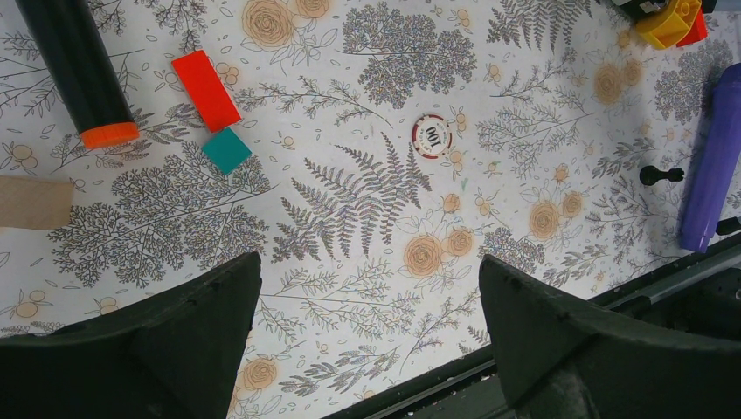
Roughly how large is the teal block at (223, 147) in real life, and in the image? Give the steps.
True size ~ 2.5 cm
Edge pixels: (214, 137), (239, 164)
Apparent size = sqrt((239 - 214)**2 + (164 - 137)**2) = 37 px
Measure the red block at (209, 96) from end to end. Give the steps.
True size ~ 5.5 cm
Edge pixels: (186, 55), (227, 126)
Apparent size = sqrt((227 - 186)**2 + (126 - 55)**2) = 82 px
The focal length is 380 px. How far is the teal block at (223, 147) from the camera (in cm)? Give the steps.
Distance = focal length * true size / apparent size = 380 * 2.5 / 37 = 25.7 cm
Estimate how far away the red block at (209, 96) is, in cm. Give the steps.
Distance = focal length * true size / apparent size = 380 * 5.5 / 82 = 25.5 cm
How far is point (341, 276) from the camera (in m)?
0.33
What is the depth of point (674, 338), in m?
0.07
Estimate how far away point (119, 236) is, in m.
0.27
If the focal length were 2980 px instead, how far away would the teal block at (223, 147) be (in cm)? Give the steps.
Distance = focal length * true size / apparent size = 2980 * 2.5 / 37 = 201.4 cm
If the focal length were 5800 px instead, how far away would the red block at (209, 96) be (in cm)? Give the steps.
Distance = focal length * true size / apparent size = 5800 * 5.5 / 82 = 389.0 cm
